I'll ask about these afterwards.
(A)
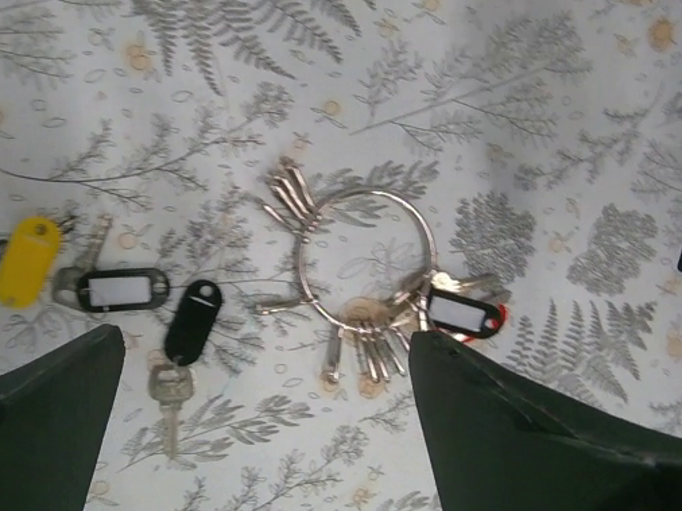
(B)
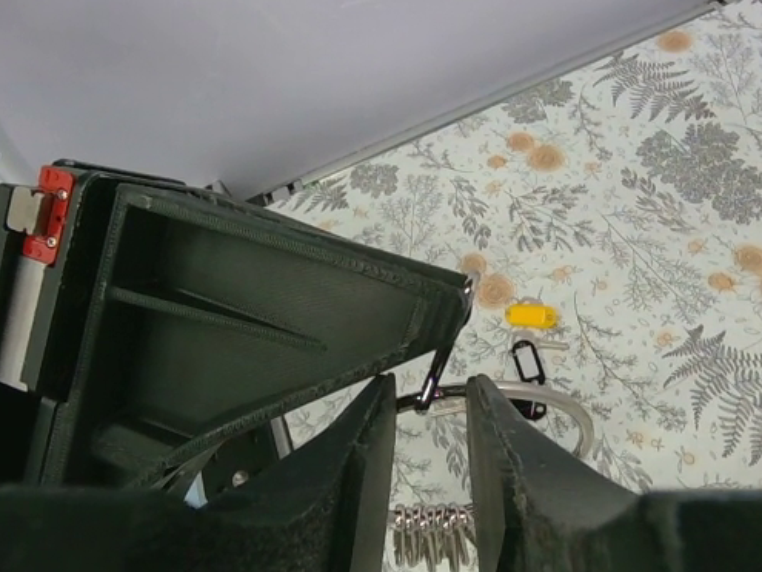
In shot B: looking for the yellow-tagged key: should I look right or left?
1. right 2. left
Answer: 1
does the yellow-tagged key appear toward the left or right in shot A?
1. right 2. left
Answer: 2
